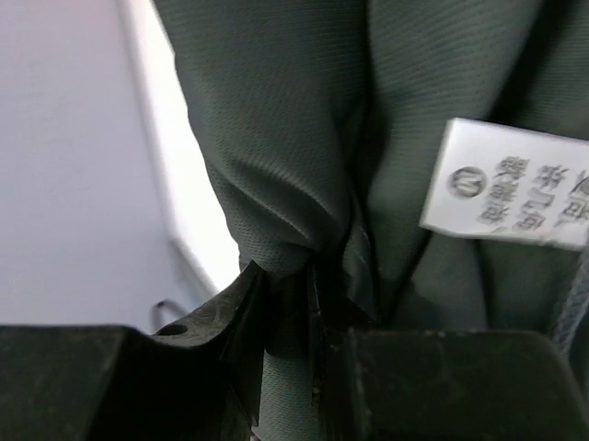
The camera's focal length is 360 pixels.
Say the depth of the spot at pixel [460, 339]. Tell me briefly. Somewhere near 0.033 m.
Find the depth of the spot at pixel [451, 241]. Tell me briefly. Maybe 0.093 m.
I need the actual distance from the spot at pixel [244, 342] to the spot at pixel [460, 339], not the on-screen one. Tell me briefly. Just about 0.054 m.
What's the camera depth reading for the spot at pixel [365, 47]? Tell me briefly. Approximately 0.096 m.
How far from the spot at pixel [256, 198] is the spot at pixel [451, 241]? Tell me briefly. About 0.054 m.
How distant is the spot at pixel [442, 50] from the spot at pixel [205, 335]? Tell me briefly. ~0.078 m
What is the depth value of the spot at pixel [205, 335]? Tell me briefly. Maybe 0.069 m.
Which is at a greater distance from the camera, the spot at pixel [244, 342] or the spot at pixel [256, 198]? Tell me briefly. The spot at pixel [256, 198] is deeper.
